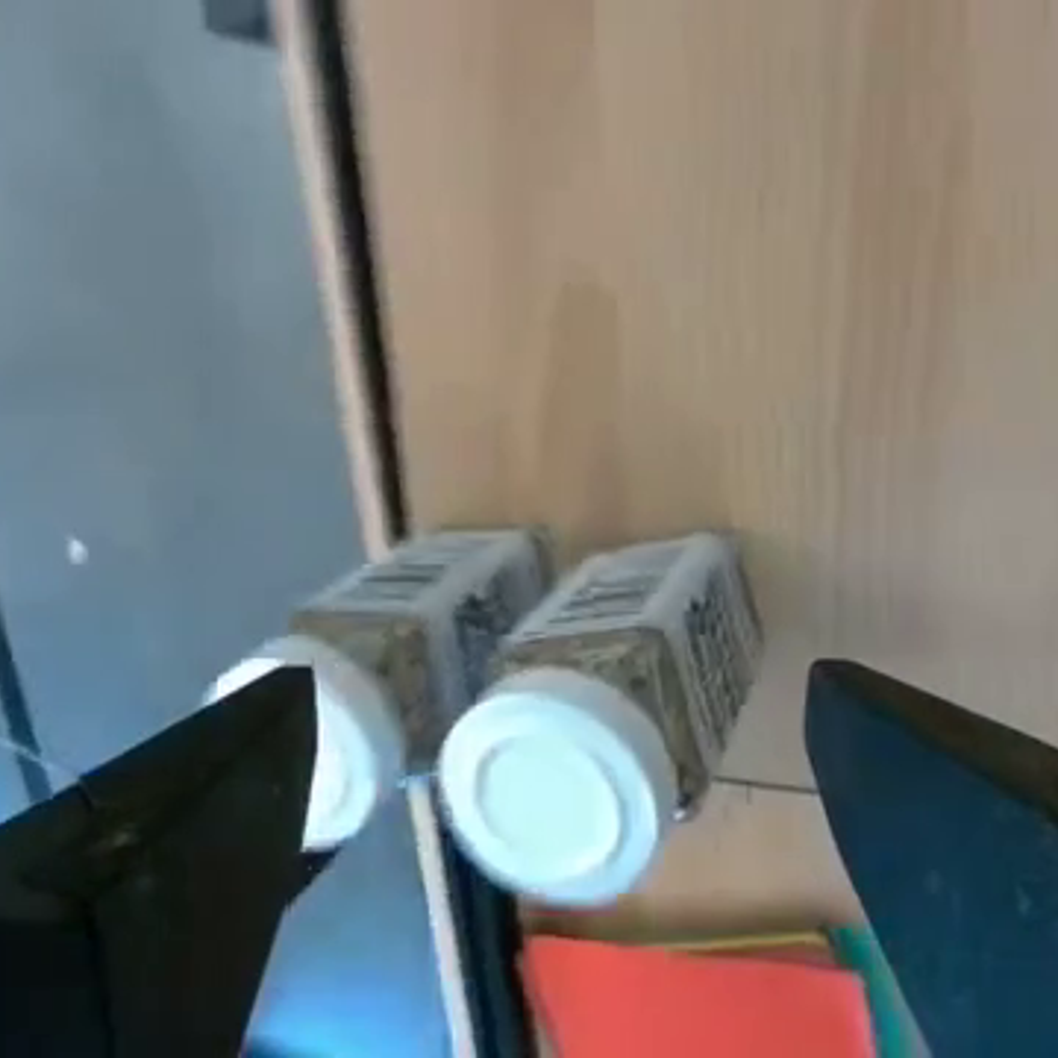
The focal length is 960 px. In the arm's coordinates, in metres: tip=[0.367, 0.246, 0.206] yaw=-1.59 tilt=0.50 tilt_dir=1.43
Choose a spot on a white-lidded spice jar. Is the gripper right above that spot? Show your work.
White-lidded spice jar: at (583, 747)
Where the gripper would land: (819, 456)
Error right in the image ≈ -0.018 m
Error up in the image ≈ -0.034 m
Image right, in the arm's axes = (cos(yaw), sin(yaw)) = (cos(-1.59), sin(-1.59)) = (-0.019, -1.000)
Image up, in the arm's axes = (-sin(yaw), cos(yaw)) = (1.000, -0.019)
Move = error right × image right + error up × image up = -0.018 × (-0.019, -1.000) + (-0.034) × (1.000, -0.019) = (-0.034, 0.019) m
New position = tip + move = (0.367, 0.246) + (-0.034, 0.019) = (0.333, 0.265) m
Distance to move = √((-0.034)² + 0.019²) = 0.039 m
Lined up (within 0.02 m)? 0.039 ≥ 0.02, so no
